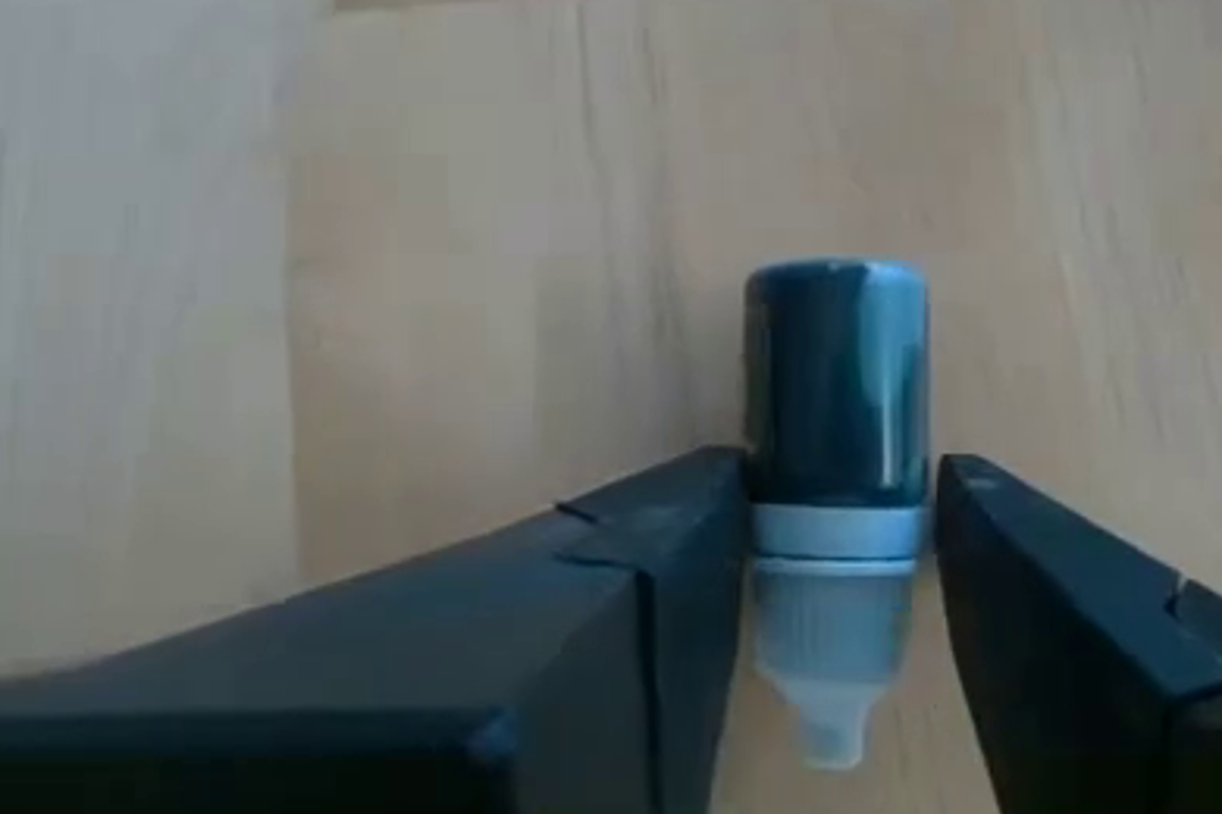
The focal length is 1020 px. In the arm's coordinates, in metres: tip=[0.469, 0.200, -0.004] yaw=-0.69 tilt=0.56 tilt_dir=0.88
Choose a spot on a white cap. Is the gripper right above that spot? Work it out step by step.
White cap: pixel (831, 599)
Spot straight below the gripper: (853, 492)
Error right in the picture ≈ -0.005 m
Error up in the picture ≈ -0.010 m
Picture right, in the arm's axes = (cos(yaw), sin(yaw)) = (cos(-0.69), sin(-0.69)) = (0.771, -0.637)
Picture up, in the arm's axes = (-sin(yaw), cos(yaw)) = (0.637, 0.771)
Move = error right × picture right + error up × picture up = -0.005 × (0.771, -0.637) + (-0.010) × (0.637, 0.771) = (-0.010, -0.005) m
Target = tip + move = (0.469, 0.200) + (-0.010, -0.005) = (0.459, 0.195) m
Length of the move = √((-0.010)² + (-0.005)²) = 0.011 m
Lined up (within 0.02 m)? 0.011 < 0.02, so yes
